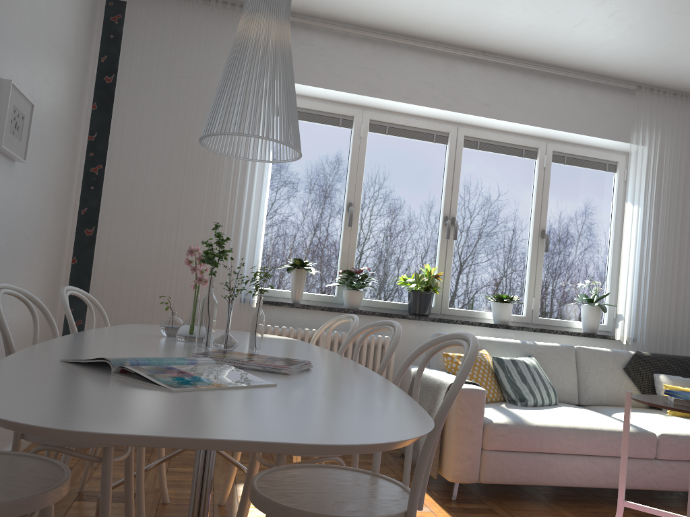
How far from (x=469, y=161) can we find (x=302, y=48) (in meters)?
1.54

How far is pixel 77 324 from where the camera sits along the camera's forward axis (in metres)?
3.77

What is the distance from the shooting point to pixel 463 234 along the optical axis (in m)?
4.63

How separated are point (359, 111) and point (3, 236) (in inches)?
104

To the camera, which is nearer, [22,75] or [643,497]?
[22,75]

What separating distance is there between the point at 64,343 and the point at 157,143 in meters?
2.44

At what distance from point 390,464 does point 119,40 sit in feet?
10.6

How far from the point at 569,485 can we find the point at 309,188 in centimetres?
257

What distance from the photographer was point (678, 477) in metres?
3.35

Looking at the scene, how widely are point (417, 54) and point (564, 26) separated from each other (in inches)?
39.6

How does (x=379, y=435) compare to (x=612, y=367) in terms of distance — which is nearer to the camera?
(x=379, y=435)

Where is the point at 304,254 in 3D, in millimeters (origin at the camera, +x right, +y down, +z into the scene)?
(-292, -108, 4356)

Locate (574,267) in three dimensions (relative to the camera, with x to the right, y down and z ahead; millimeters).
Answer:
(1851, -11, 4821)

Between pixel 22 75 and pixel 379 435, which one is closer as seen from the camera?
pixel 379 435

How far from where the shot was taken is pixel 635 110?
4.62 meters

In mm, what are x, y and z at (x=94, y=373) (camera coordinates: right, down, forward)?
(-494, 207, 1179)

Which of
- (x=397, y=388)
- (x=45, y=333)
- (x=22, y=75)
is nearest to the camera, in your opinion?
(x=397, y=388)

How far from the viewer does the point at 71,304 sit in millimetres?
3785

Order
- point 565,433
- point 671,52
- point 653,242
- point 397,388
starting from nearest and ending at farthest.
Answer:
point 397,388 → point 565,433 → point 671,52 → point 653,242

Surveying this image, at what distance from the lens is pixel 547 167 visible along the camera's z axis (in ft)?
15.6

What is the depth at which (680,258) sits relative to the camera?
4647 mm

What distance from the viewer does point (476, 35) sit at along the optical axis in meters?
4.13

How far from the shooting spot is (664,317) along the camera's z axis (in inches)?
181
